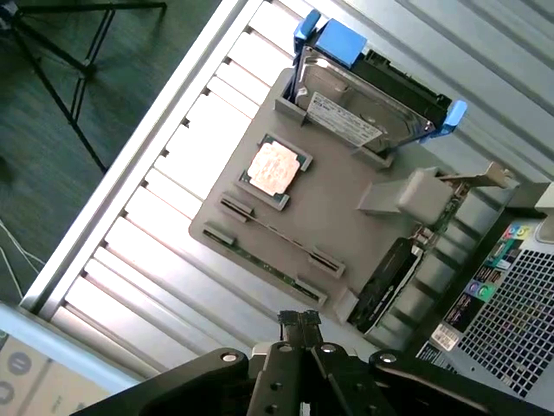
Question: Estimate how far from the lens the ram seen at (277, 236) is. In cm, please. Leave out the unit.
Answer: 36.1

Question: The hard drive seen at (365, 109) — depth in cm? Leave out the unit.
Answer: 24.4

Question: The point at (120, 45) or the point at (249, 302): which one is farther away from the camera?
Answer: point at (120, 45)

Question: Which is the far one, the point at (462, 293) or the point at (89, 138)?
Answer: point at (89, 138)

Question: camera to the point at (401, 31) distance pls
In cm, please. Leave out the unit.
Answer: 36.4

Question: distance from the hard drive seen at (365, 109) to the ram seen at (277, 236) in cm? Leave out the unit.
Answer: 16.5

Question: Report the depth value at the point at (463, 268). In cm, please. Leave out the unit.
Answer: 36.1

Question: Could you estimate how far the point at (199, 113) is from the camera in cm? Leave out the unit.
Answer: 36.5

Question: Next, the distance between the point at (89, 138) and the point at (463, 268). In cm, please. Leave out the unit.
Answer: 121.2

